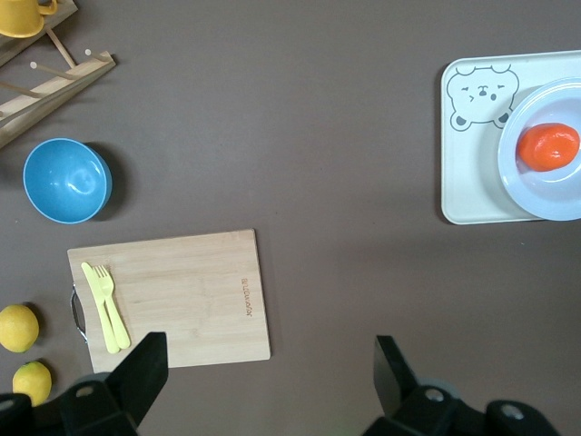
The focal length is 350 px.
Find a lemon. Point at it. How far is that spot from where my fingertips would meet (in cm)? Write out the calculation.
Where the fingertips would meet: pixel (271, 355), depth: about 16.4 cm
Lemon: pixel (19, 322), depth: about 60.3 cm
Forward = object depth - fingertip depth = 60.3 - 16.4 = 43.9 cm
Right of the fingertips: about -46.3 cm
Down from the fingertips: about 11.2 cm
Straight-line distance = sqrt(forward^2 + right^2 + down^2) = sqrt(43.9^2 + (-46.3)^2 + 11.2^2) = 64.8 cm
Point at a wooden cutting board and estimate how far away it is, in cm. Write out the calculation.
Location: (192, 288)
Edges: (83, 313), (261, 294)
Apparent size = sqrt((261 - 83)^2 + (313 - 294)^2) = 179 px
Physical size: about 32.2 cm
Distance = focal length * physical size / apparent size = 350 * 32.2 / 179 = 63.0 cm
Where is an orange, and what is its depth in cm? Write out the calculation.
Location: (547, 145)
Edges: (543, 123), (554, 168)
Apparent size = sqrt((554 - 543)^2 + (168 - 123)^2) = 46 px
Physical size: about 7.1 cm
Distance = focal length * physical size / apparent size = 350 * 7.1 / 46 = 54.0 cm
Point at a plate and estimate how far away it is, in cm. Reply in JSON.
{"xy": [549, 194], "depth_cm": 59.1}
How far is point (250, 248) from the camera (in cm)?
60.2
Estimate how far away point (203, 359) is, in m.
0.635
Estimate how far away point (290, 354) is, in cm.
64.5
